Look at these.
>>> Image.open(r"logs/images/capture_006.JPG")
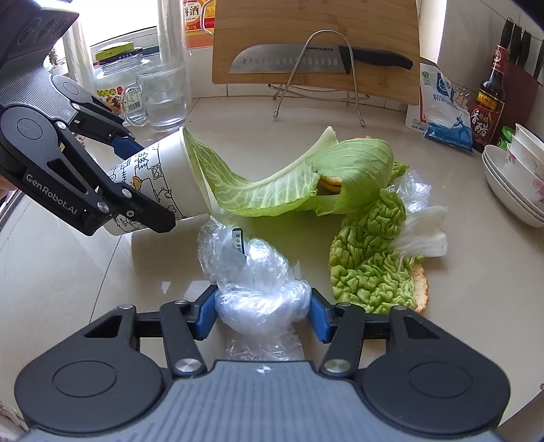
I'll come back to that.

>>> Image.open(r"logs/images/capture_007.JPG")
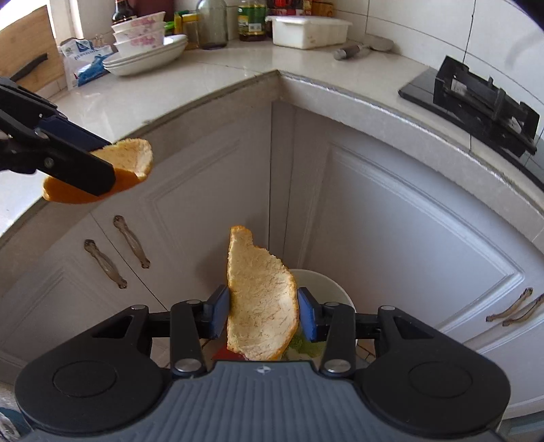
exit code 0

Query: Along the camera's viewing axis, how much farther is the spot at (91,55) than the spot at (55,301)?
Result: 10.2 cm
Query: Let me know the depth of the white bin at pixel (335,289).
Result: 50.3 cm
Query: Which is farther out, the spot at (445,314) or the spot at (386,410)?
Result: The spot at (445,314)
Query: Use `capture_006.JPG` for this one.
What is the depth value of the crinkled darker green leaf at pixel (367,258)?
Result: 15.8 cm
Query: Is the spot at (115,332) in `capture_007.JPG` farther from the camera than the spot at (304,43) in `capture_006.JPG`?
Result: No
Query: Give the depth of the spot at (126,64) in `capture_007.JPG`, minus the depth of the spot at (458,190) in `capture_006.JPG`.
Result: 6.1 cm
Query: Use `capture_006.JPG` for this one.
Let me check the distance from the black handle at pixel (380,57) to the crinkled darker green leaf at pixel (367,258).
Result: 34.1 cm
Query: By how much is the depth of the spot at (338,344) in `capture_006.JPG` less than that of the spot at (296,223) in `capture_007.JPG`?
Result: 58.9 cm
